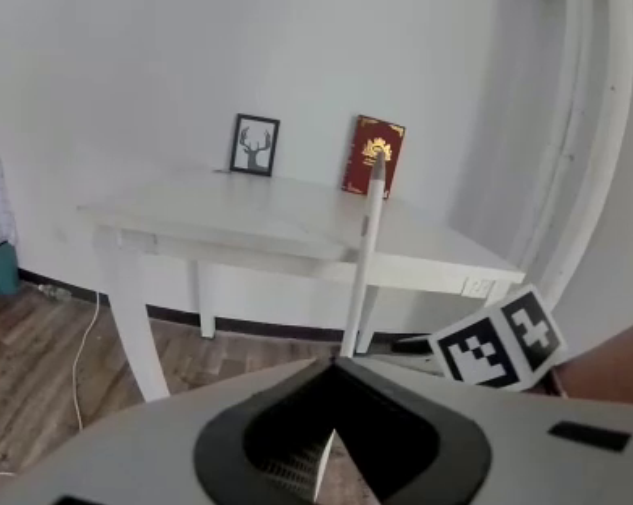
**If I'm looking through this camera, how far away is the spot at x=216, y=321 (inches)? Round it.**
~41 in

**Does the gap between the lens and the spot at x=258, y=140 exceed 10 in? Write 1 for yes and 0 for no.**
1

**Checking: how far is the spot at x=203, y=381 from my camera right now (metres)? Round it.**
~0.85 m

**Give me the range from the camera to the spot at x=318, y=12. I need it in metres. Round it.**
~0.59 m

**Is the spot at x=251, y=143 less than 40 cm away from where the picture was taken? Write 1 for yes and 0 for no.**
0

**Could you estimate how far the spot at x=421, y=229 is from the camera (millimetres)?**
~533 mm

